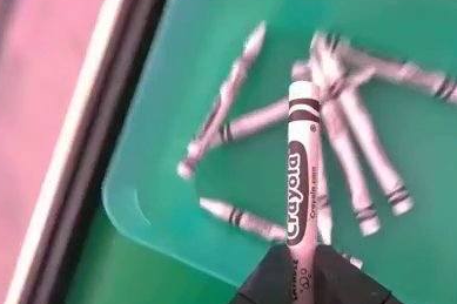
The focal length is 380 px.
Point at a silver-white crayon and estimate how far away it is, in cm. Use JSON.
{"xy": [254, 45], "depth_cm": 20.1}
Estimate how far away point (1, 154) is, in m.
1.08
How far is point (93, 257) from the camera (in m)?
0.23
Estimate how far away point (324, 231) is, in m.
0.20
